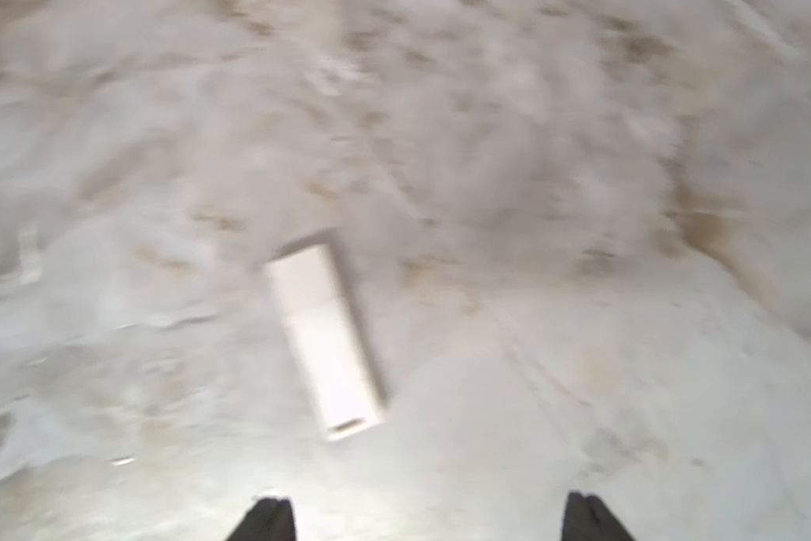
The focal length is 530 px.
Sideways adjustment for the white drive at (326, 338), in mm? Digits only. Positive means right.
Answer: -35
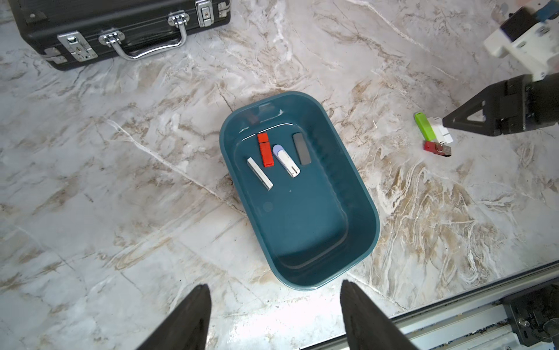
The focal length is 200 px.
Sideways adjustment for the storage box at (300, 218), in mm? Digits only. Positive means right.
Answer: 37
